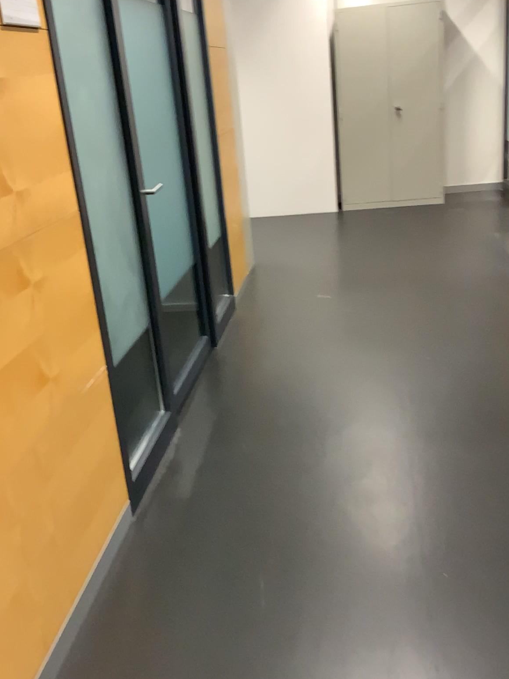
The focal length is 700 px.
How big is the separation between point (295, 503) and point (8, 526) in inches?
43.5

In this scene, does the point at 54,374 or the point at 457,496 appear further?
the point at 457,496

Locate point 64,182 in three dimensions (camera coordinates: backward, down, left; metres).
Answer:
(-1.98, -0.45, 0.55)

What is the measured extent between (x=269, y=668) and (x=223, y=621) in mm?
206

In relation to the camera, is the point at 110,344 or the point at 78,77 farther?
the point at 110,344

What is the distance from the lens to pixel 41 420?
1795 mm

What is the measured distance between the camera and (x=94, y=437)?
2168mm

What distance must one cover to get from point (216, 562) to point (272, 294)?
2.62m

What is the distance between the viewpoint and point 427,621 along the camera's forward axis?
1.89 metres

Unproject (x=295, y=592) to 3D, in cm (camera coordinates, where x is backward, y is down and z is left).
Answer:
(-204, 72, -12)

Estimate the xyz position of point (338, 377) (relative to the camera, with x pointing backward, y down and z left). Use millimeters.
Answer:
(-3364, 180, -401)

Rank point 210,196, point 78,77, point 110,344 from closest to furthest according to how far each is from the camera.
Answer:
point 78,77 → point 110,344 → point 210,196

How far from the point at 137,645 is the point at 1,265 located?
1.06m

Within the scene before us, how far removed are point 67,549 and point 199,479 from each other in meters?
0.75

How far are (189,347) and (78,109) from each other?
60.8 inches

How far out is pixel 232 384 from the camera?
3.41m

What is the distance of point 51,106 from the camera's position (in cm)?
191

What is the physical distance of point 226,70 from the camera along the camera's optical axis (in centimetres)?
434

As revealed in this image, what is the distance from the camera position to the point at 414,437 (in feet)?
9.13

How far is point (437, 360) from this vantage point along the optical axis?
344 cm

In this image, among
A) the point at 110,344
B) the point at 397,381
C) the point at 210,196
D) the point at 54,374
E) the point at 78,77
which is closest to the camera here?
the point at 54,374

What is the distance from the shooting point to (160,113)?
343 cm
